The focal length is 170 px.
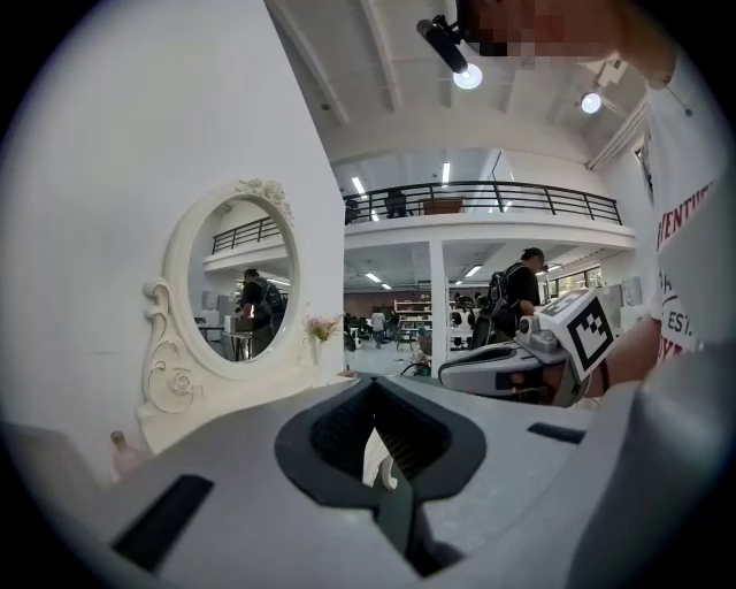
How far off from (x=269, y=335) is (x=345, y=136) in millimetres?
4802

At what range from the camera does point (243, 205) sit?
49.7 centimetres

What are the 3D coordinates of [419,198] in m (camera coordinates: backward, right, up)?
(-3.303, 1.038, 1.989)

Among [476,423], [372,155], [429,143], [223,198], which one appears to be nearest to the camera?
[476,423]

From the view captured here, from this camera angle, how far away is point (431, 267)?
284.0 centimetres

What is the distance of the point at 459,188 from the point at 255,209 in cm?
394.0

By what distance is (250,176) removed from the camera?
1.524 feet

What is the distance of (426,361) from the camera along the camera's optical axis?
10.290ft

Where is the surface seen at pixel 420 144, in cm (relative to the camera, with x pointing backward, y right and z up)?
(-325.7, 119.1, 350.0)

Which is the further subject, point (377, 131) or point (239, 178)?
point (377, 131)

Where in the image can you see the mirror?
[236, 300]

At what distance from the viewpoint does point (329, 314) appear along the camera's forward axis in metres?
1.067

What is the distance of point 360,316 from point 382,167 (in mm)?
4585

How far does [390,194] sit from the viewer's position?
346.6 centimetres

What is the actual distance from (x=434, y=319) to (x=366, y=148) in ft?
13.697

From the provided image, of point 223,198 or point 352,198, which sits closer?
point 223,198

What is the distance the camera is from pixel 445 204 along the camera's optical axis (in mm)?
3029

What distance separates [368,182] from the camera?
14.835 feet
